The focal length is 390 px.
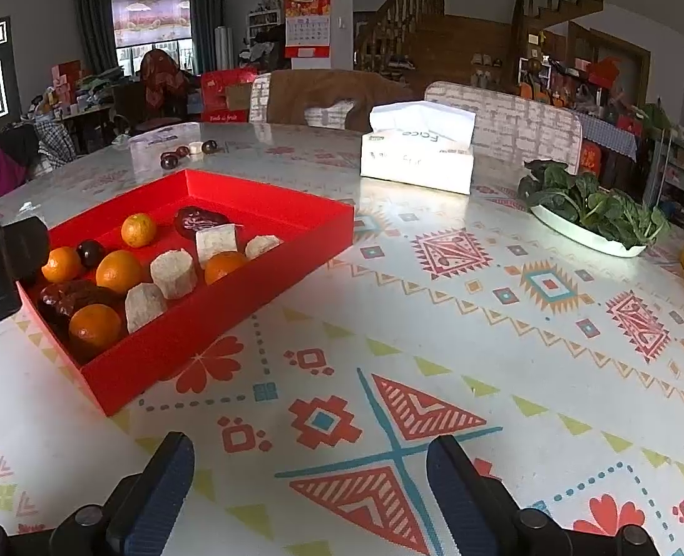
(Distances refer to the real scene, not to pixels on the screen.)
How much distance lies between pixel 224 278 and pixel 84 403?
10.9cm

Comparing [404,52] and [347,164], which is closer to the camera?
[347,164]

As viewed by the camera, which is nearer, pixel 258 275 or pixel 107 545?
pixel 107 545

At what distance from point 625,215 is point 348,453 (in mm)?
392

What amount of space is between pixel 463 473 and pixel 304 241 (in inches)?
7.97

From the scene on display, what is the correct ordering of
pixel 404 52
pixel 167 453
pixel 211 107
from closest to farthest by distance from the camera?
1. pixel 167 453
2. pixel 211 107
3. pixel 404 52

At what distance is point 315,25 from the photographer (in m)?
2.25

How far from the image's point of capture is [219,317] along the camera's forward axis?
0.710 ft

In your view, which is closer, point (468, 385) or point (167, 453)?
point (167, 453)

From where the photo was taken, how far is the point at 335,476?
148 mm

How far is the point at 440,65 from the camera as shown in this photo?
3.32 m

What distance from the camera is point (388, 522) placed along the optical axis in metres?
0.13

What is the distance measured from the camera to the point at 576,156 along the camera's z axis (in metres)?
0.78

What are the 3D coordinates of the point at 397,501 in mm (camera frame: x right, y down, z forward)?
(25, 91, 139)

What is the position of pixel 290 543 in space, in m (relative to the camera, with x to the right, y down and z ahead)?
(-0.018, 0.101, 0.120)

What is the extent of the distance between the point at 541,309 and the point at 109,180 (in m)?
0.62

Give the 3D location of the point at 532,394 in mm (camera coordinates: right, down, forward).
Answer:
(108, 61, 190)

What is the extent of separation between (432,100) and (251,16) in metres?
6.39

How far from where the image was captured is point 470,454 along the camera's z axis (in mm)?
158

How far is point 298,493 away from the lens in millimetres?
140

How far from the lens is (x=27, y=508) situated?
0.11m

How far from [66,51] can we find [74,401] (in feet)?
18.90

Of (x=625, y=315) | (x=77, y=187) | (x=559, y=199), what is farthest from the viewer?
(x=77, y=187)
